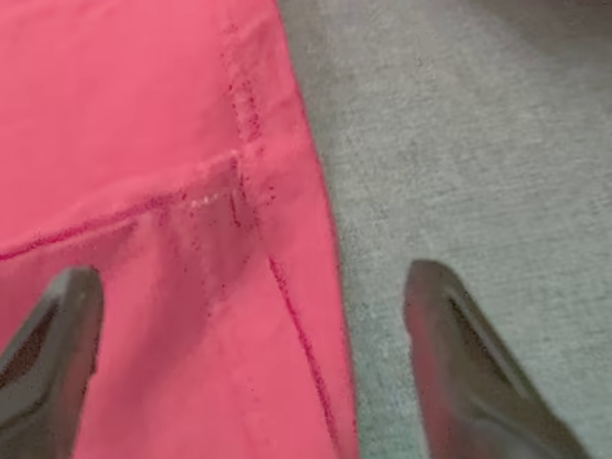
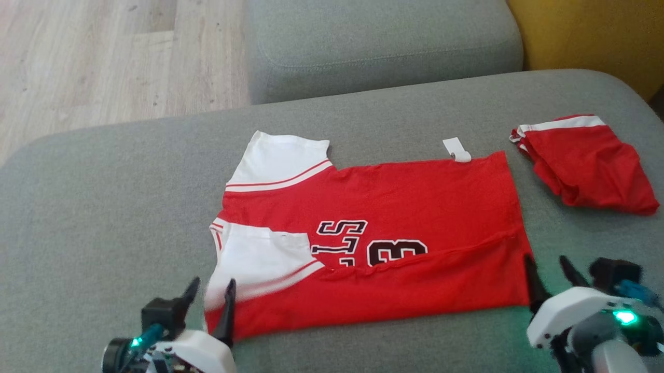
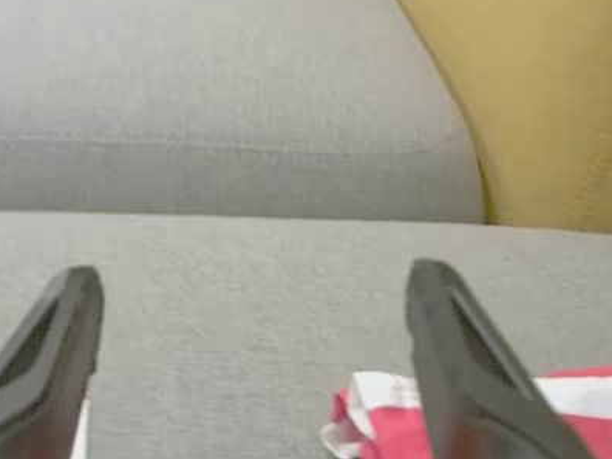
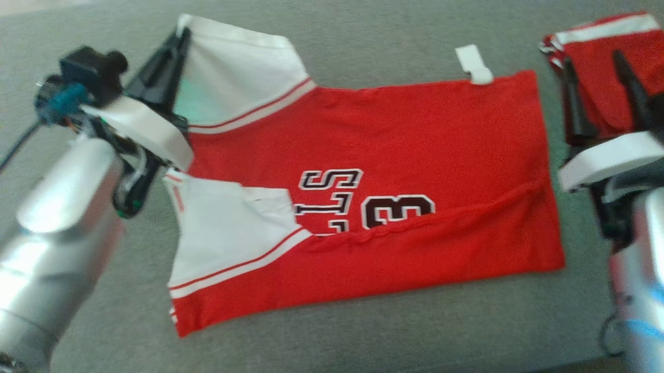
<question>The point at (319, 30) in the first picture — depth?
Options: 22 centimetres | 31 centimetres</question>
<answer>22 centimetres</answer>
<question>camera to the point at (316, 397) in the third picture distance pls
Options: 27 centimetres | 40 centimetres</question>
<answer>27 centimetres</answer>
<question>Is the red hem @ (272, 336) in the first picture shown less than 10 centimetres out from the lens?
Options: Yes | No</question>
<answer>No</answer>
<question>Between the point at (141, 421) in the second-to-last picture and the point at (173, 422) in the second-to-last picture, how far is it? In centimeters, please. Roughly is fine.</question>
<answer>1 centimetre.</answer>
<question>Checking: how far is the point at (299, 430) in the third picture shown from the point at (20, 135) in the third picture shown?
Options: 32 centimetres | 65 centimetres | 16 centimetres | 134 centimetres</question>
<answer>32 centimetres</answer>
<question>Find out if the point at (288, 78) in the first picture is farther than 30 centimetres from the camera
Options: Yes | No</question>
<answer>No</answer>
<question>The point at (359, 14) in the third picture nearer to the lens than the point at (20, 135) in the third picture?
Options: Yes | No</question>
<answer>No</answer>
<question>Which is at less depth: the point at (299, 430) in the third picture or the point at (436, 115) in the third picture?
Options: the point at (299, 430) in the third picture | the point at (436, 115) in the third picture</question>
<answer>the point at (299, 430) in the third picture</answer>
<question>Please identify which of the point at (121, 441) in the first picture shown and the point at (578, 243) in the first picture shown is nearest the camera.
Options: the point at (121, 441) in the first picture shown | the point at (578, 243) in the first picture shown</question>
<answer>the point at (121, 441) in the first picture shown</answer>
